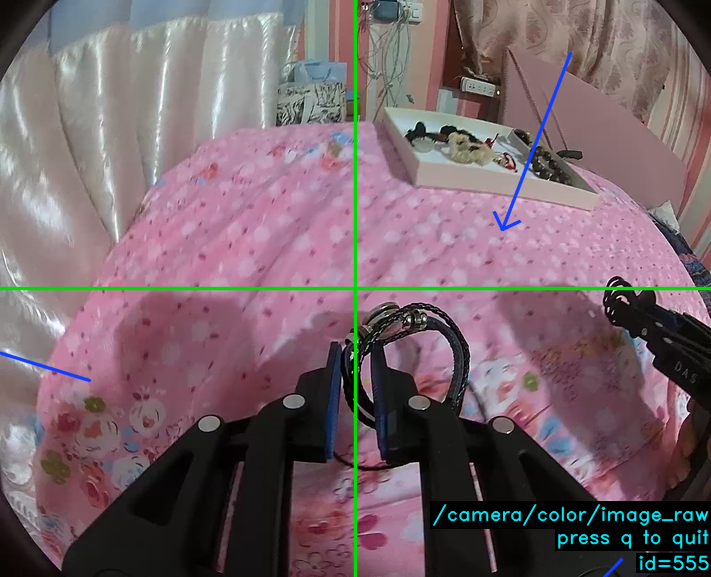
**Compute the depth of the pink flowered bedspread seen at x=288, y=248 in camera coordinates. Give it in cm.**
20.8 centimeters

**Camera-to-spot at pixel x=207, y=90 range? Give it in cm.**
35.1 centimeters

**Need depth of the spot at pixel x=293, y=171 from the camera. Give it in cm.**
26.6 centimeters

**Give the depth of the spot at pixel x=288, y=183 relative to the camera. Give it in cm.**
25.8 centimeters

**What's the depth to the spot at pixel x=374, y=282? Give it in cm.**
20.0 centimeters

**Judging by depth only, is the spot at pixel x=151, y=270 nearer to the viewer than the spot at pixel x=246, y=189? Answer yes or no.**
Yes

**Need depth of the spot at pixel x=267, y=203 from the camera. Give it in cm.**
23.2 centimeters

